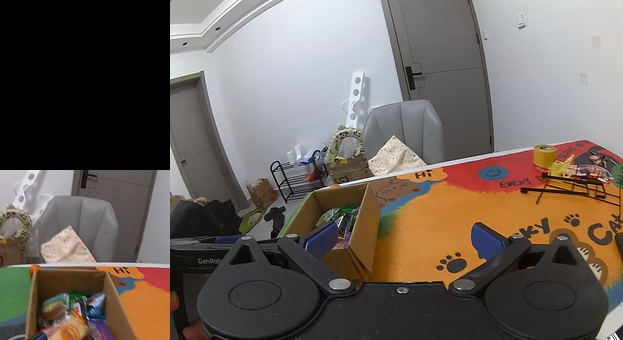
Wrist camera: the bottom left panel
From the table cover at pixel 163,312 to point 149,203 it is 187 centimeters.
As for the table cover at pixel 163,312 and the snack packets at pixel 72,316, the farther away is the table cover.
The Euclidean distance from the snack packets at pixel 72,316 to point 163,191 measures 186 centimeters.
The distance between the lens and point 163,191 is 181 centimeters.
